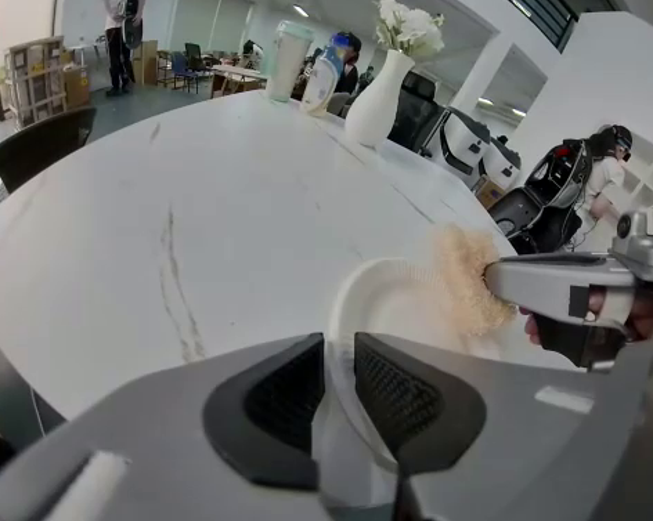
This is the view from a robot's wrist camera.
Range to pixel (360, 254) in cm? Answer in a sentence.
Pixel (360, 254) sits about 18.5 cm away.
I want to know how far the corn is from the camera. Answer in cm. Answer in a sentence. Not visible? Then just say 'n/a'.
n/a
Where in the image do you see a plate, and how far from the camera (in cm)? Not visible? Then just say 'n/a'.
(383, 293), 15.6 cm
